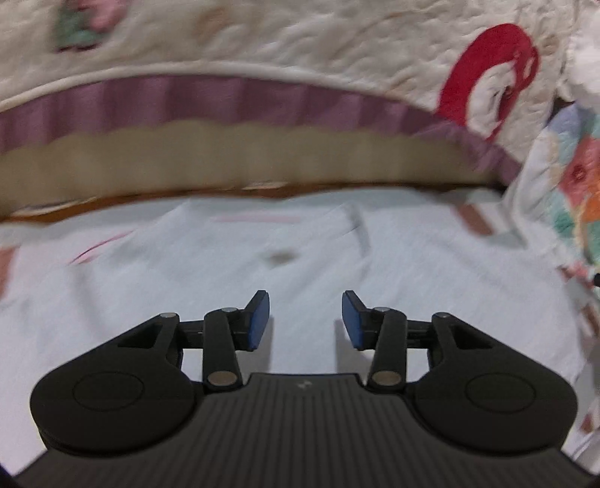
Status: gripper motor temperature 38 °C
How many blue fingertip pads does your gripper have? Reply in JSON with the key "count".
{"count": 2}

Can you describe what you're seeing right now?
A black two-fingered gripper is held open over a rumpled white cloth, with a cream quilted fabric edged in purple behind it and a colourful patterned fabric at the right.

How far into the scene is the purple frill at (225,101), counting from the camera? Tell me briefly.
The depth is 0.213 meters.

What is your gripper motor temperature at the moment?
38 °C

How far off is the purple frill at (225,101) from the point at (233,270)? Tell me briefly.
Around 0.142 meters.

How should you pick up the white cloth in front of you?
Pinch a raised fold gently between the fingertips and lift it slowly so it doesn't snag.

